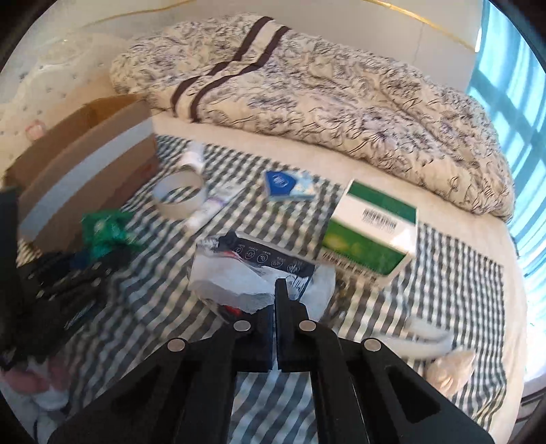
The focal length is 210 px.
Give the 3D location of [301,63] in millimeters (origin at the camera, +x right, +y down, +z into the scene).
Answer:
(106, -619, 602)

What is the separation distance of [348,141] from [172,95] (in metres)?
0.508

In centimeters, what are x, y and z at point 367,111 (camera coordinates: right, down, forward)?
(22.7, -28.2, 41.1)

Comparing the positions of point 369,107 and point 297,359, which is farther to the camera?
point 369,107

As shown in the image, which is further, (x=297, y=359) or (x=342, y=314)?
(x=342, y=314)

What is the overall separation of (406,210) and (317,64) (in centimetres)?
65.9

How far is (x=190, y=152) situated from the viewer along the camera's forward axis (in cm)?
31.6

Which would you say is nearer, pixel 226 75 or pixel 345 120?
pixel 345 120

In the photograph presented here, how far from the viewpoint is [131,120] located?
0.230 metres

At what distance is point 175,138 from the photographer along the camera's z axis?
40.9 cm

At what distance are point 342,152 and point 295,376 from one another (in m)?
0.419

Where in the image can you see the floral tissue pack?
[253, 273]

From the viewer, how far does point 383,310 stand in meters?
0.202

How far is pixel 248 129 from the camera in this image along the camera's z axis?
17.74 inches

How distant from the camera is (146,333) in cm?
17.3

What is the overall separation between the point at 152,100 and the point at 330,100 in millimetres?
559

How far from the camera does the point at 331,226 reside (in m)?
0.197

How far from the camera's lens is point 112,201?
0.251m
